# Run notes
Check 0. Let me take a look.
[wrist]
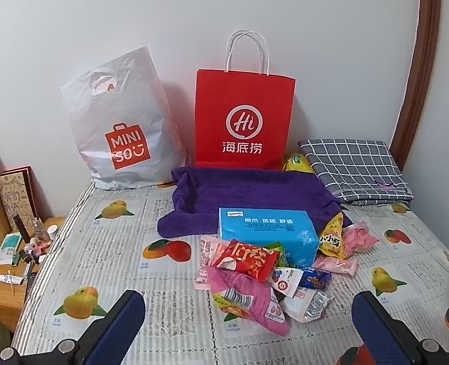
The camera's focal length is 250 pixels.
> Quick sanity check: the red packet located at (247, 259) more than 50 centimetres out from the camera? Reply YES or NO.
NO.
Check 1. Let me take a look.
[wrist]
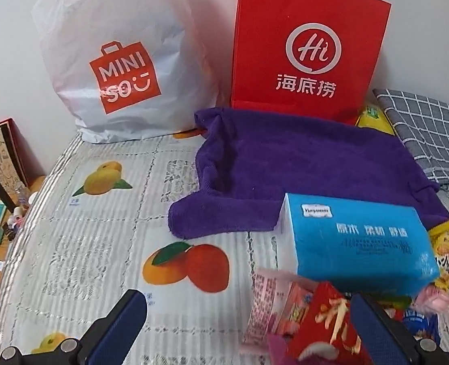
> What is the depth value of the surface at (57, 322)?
Around 17 centimetres.
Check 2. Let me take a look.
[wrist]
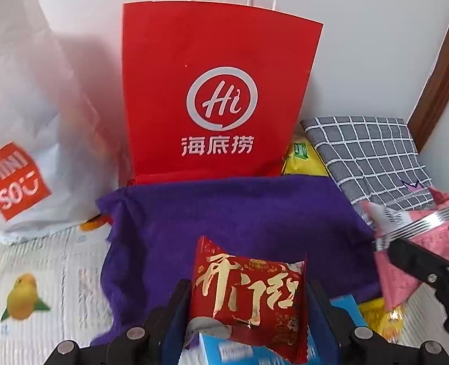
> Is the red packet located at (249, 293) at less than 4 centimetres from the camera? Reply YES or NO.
NO.
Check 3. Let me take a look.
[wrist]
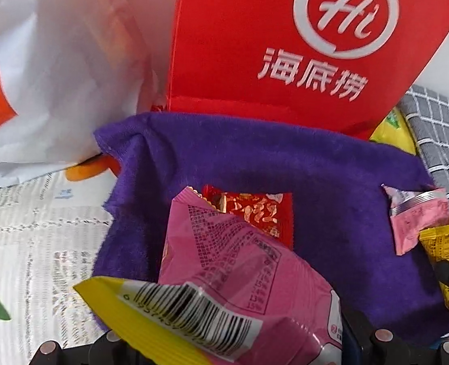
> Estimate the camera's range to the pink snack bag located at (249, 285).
Around 7 centimetres.
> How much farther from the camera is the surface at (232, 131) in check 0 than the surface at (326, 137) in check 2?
16 centimetres.
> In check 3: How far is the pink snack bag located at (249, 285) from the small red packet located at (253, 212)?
Around 9 centimetres.
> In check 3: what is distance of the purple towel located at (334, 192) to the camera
Around 22 centimetres.
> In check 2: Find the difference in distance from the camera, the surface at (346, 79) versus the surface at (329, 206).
Around 6 centimetres.
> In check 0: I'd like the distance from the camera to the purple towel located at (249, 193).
Around 57 centimetres.
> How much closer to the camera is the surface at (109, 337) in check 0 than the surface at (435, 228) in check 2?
4 centimetres.
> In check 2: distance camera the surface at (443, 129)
Around 47 centimetres.
